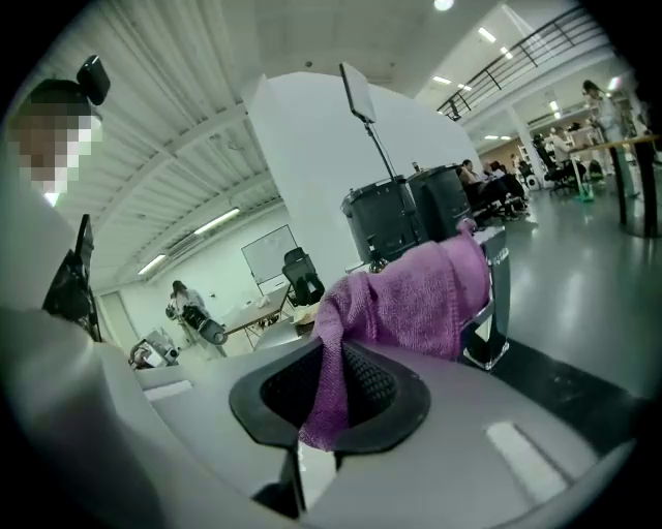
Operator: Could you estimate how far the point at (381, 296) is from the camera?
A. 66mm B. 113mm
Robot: B
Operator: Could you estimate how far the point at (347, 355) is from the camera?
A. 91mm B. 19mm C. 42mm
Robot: A
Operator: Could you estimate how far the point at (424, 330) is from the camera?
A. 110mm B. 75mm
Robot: A
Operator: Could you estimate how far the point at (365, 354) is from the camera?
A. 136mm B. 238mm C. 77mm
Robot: C
